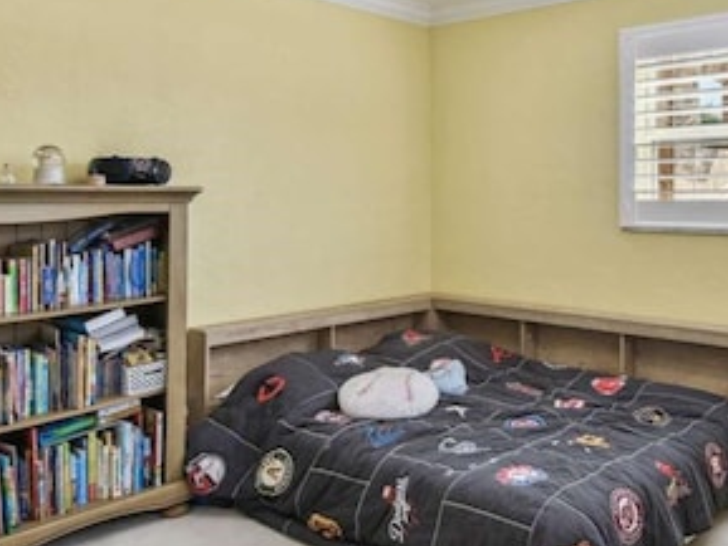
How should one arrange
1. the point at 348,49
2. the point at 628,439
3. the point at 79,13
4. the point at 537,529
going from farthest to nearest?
1. the point at 348,49
2. the point at 79,13
3. the point at 628,439
4. the point at 537,529

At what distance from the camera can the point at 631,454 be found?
8.47ft

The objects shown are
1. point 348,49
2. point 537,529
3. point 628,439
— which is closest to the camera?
point 537,529

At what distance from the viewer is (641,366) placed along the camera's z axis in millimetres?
3536

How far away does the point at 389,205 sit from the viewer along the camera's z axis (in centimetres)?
435

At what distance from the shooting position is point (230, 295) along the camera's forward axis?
12.3ft

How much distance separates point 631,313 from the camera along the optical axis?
3.56 meters

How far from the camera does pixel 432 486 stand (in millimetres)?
2545

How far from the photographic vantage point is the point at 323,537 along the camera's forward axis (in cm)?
289

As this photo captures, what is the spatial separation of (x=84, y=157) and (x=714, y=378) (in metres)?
2.87

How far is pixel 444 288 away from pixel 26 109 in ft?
7.69

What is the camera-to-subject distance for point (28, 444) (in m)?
3.01

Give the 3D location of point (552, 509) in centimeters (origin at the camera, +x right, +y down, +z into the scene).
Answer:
(56, 68, 221)

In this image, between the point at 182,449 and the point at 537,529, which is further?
the point at 182,449

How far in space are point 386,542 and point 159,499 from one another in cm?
103

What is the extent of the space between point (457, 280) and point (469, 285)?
4.0 inches

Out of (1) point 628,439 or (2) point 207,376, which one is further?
(2) point 207,376

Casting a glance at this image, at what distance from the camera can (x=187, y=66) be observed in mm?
3528

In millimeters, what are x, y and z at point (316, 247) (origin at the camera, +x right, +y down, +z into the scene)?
(-217, -142, 4042)

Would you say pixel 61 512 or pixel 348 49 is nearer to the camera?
pixel 61 512

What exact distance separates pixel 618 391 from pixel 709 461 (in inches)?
22.9

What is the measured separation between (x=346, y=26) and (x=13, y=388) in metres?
2.28

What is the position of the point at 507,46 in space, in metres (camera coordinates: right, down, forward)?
(0.80, -1.26, 4.02)
